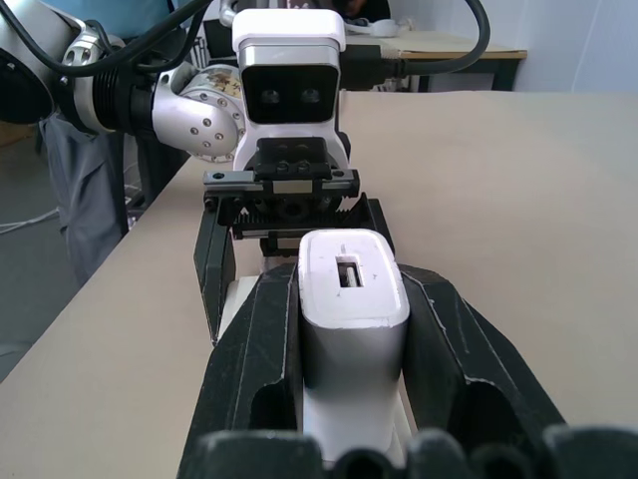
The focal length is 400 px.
Query: Point to the white charger, then give the depth in centimeters. If it isn't there, say can't see it.
Result: [351, 298], 7.9 centimetres
